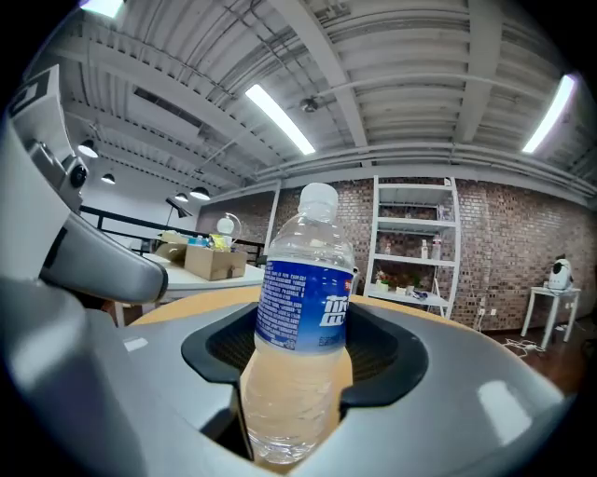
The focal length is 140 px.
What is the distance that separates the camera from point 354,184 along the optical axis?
2349 millimetres

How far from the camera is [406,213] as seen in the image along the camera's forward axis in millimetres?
1810

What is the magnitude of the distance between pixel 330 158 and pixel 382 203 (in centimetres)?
117.2

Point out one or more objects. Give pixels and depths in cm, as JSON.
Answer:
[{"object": "white shelf", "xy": [414, 242], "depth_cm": 168.4}]

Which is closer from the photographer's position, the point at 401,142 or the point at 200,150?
the point at 401,142

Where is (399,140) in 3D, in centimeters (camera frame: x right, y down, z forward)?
(164.6, -160.3, 179.3)

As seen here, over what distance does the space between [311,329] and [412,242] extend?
2281 millimetres

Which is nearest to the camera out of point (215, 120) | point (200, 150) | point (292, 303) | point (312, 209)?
point (292, 303)

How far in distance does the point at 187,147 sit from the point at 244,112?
82.78 inches

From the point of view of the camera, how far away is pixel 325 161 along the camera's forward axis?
2.306 m

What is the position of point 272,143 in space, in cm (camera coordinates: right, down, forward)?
(-58.9, -187.0, 252.9)

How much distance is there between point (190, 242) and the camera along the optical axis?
1.055 meters

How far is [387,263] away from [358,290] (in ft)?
1.962

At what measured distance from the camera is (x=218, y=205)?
494.8cm

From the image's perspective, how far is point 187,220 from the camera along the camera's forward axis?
4730mm

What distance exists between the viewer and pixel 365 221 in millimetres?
2139

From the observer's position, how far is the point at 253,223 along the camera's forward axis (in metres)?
3.583

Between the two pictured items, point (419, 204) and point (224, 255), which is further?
point (419, 204)
